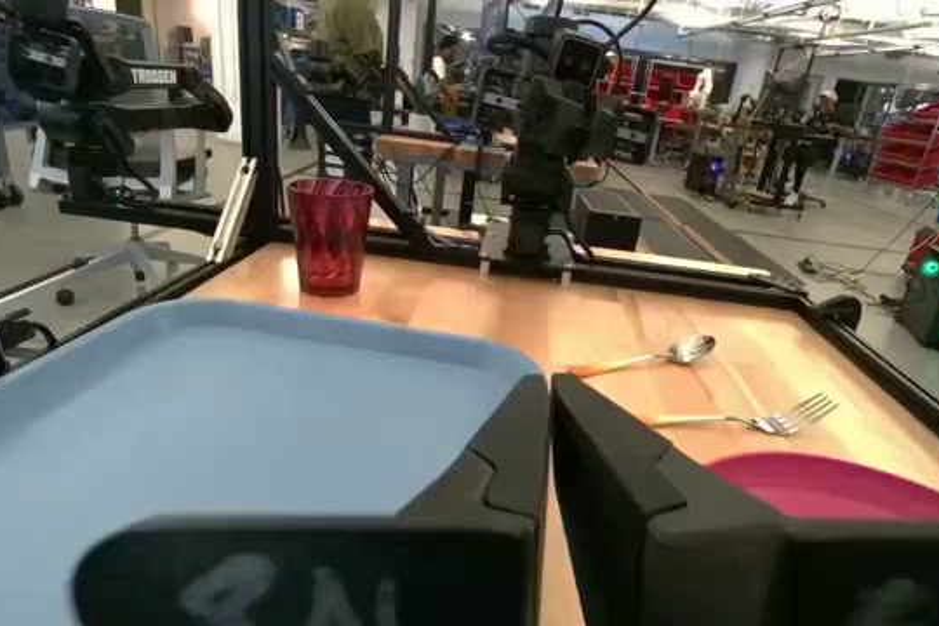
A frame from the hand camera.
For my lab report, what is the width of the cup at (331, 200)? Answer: The cup at (331, 200): about 7.2 cm.
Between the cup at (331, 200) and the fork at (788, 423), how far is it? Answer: I'd say 47.4 cm.
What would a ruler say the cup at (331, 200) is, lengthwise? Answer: Looks like 13.0 cm.
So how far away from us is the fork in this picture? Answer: The camera is 46.7 cm from the fork.
